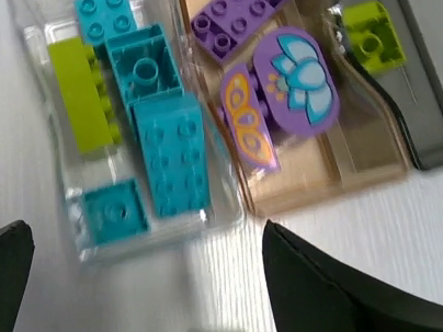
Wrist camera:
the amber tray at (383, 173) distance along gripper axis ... 5.5 cm
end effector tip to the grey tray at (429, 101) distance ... 22.4 cm
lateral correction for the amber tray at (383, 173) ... right
